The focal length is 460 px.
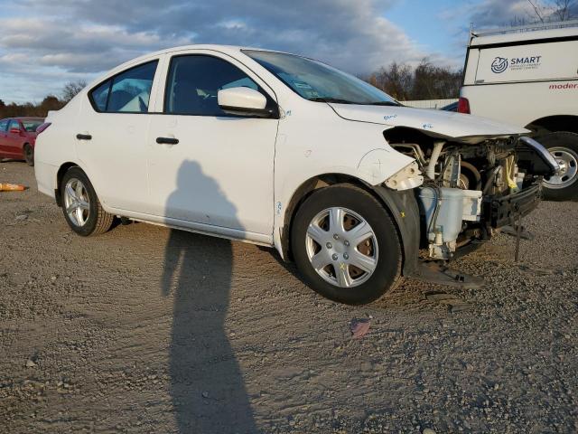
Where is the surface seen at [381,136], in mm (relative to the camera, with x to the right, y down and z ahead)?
(592, -511, 2928)

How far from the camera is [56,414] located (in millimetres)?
2164

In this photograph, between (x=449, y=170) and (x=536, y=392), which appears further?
(x=449, y=170)

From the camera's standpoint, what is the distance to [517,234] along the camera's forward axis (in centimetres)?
362

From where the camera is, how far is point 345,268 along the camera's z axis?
10.3 ft

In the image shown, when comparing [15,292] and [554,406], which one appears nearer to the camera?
[554,406]

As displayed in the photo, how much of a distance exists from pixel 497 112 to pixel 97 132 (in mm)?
5488

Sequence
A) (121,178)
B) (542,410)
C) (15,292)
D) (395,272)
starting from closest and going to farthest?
(542,410) < (395,272) < (15,292) < (121,178)

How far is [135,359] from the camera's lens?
8.58 feet

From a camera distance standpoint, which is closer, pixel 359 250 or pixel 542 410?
pixel 542 410

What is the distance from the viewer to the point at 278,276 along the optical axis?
12.6ft

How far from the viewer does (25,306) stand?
338cm

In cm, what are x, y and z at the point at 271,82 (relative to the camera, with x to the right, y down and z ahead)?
(-13, -100, 340)

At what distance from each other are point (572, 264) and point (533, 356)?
1828mm

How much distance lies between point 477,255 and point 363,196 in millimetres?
1827

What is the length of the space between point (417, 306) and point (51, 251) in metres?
3.65

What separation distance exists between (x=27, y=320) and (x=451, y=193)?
300 cm

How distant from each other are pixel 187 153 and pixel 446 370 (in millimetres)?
2525

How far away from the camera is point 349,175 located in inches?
119

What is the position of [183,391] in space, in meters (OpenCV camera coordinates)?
(-0.53, 0.88, 2.31)

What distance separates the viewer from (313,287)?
335 centimetres

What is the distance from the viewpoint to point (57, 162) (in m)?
5.04

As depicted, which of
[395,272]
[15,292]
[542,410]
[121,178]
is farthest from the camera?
[121,178]
